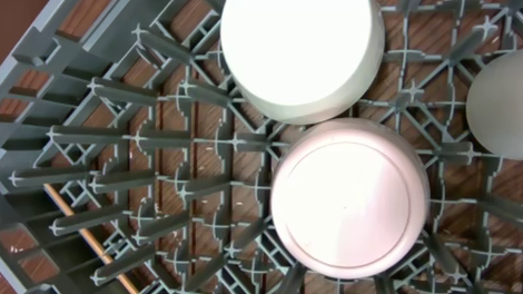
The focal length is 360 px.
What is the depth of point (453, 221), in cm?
30.8
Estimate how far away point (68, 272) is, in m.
0.331
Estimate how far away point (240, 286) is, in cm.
34.1
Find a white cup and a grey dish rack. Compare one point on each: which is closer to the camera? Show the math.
White cup: at (303, 37), depth ≈ 22.7 cm
Grey dish rack: at (169, 204), depth ≈ 36.0 cm
Depths: 22.7 < 36.0
Closer to the camera: white cup
